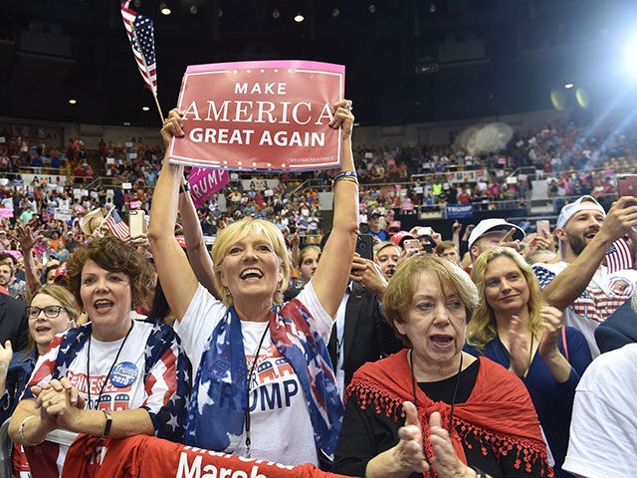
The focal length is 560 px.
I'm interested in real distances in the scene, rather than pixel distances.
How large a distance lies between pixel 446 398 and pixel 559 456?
0.79 meters

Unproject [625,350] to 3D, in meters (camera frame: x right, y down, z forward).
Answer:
(0.83, 0.30, 1.53)

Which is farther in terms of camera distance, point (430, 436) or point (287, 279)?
point (287, 279)

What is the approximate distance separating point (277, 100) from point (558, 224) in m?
2.11

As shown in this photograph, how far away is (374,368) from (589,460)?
65cm

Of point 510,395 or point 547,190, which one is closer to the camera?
point 510,395

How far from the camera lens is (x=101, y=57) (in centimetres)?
2141

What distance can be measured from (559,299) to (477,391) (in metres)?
1.29

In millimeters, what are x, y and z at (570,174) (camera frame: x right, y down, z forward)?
(8299, -2112, 18547)

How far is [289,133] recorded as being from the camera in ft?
8.42

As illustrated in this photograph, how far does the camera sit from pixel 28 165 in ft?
71.4

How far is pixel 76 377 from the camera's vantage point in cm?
211

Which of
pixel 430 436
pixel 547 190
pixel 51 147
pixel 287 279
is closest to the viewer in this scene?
pixel 430 436

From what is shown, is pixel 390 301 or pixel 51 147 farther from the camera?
pixel 51 147

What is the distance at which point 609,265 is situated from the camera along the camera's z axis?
357cm

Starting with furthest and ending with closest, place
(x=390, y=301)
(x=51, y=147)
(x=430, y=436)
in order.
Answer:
(x=51, y=147), (x=390, y=301), (x=430, y=436)

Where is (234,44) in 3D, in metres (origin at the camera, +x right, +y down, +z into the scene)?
(-3.26, -7.53, 21.83)

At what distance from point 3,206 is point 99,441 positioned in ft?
51.8

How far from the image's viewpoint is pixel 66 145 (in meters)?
25.0

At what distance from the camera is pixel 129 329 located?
226cm

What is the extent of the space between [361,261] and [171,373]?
100cm

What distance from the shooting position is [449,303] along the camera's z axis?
72.6 inches

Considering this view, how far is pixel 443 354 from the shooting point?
1768 millimetres
